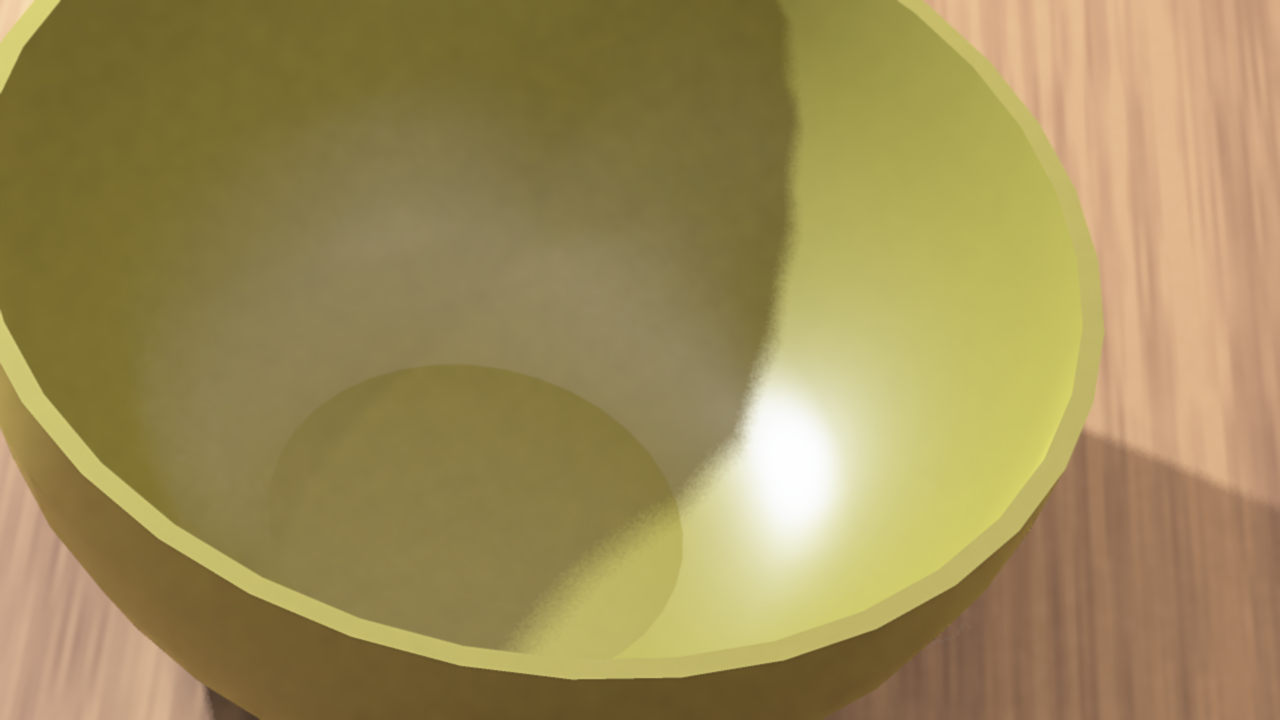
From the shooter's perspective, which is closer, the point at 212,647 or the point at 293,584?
the point at 212,647

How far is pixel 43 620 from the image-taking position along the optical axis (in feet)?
1.693

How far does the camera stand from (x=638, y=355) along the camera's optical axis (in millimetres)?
560

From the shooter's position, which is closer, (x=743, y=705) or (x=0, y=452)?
(x=743, y=705)

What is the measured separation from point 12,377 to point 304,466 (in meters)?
0.087

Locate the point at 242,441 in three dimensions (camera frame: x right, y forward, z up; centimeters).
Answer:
(-5.8, 53.7, -1.2)

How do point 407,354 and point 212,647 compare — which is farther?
point 407,354

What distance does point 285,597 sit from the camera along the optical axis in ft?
1.447

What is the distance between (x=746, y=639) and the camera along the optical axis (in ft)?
1.721

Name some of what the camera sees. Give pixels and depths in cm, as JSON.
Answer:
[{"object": "bowl", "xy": [534, 343], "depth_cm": 56.0}]

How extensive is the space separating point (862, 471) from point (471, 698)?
10.9 cm

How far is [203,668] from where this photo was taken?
1.525 ft

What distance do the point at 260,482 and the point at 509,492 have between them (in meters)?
0.036

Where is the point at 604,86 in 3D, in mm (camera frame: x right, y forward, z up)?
(-5, 560, 41)

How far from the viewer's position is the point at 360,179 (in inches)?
21.95

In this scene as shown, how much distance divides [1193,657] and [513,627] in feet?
0.336

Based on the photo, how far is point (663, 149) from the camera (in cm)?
56.1

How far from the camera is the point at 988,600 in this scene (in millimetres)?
548
